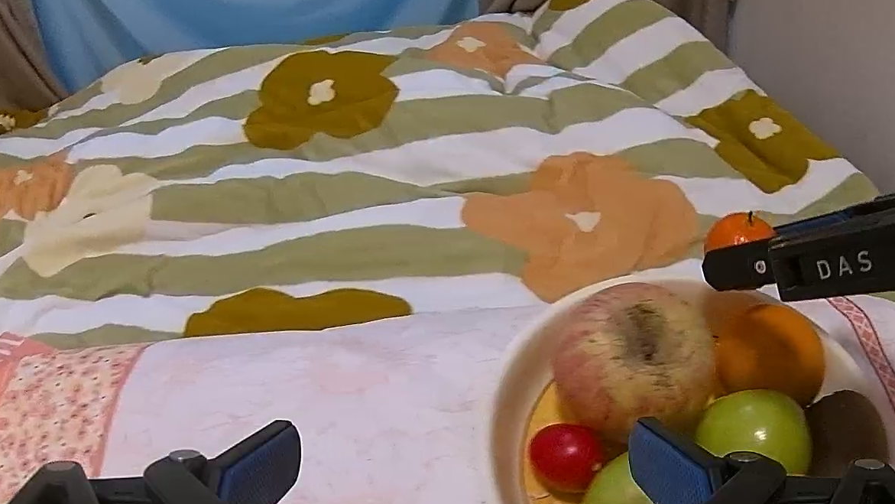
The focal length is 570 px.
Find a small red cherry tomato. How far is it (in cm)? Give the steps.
Pixel: (562, 454)
Edges: (542, 485), (588, 428)
Size in pixels = √((588 - 542)² + (485 - 428)²) = 73 px
True size ≈ 3.1 cm
Distance = focal length · true size / size in pixels = 570 · 3.1 / 73 = 24.2 cm
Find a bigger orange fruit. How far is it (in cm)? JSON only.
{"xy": [773, 352], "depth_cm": 23.4}
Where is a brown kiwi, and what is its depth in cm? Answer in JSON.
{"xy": [844, 428], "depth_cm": 20.6}
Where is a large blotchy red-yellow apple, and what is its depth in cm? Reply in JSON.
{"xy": [635, 359], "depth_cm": 22.0}
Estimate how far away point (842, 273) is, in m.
0.146
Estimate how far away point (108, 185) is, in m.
0.757
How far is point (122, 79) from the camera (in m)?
1.006
